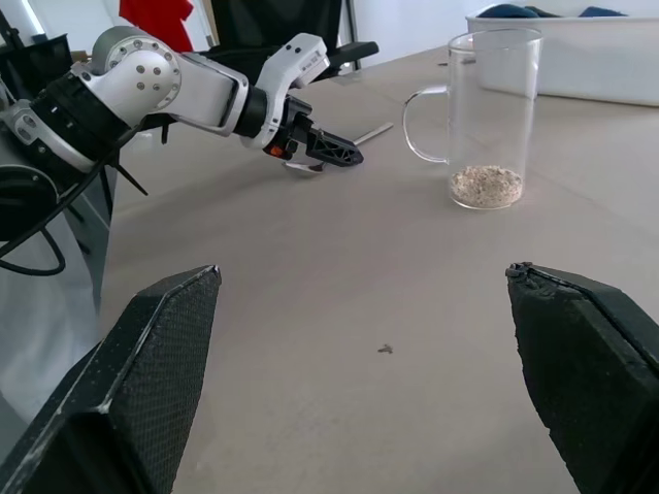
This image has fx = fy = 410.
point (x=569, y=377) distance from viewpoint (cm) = 7
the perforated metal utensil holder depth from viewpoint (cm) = perforated metal utensil holder not found
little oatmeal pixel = (x=486, y=185)
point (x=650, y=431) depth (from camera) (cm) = 6
